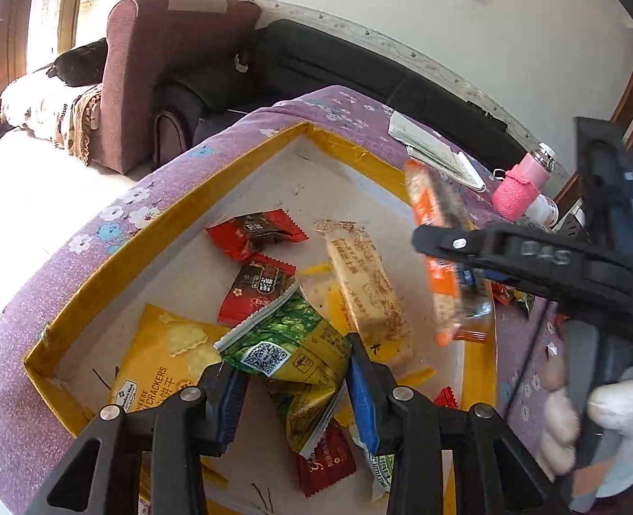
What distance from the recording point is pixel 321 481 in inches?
4.25

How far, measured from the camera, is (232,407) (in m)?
0.08

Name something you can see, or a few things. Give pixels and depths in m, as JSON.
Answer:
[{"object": "yellow cracker bag", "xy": [166, 357], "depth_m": 0.101}, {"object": "beige biscuit bar", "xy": [370, 289], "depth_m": 0.169}, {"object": "yellow-rimmed cardboard tray", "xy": [166, 216], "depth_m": 0.134}, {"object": "maroon armchair", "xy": [161, 75], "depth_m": 0.916}, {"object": "green-yellow packet", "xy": [293, 348], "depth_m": 0.098}]

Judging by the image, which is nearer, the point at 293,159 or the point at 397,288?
the point at 397,288

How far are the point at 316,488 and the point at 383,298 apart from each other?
116mm

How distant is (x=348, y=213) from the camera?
0.861 ft

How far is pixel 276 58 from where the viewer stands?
1218mm

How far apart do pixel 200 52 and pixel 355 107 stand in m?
1.08

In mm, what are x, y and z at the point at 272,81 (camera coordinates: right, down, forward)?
(-215, -935, 1262)

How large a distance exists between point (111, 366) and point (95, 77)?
5.651 ft

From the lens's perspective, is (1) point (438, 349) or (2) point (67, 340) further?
(1) point (438, 349)

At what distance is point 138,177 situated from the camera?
3.803ft

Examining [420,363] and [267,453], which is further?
[420,363]

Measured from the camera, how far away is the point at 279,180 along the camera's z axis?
249 millimetres

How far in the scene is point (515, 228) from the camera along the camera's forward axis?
0.309ft

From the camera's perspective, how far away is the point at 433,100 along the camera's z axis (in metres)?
1.24

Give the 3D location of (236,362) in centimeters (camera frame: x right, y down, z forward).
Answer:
(-2.7, 3.6, 8.9)

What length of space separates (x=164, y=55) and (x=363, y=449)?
4.548 ft
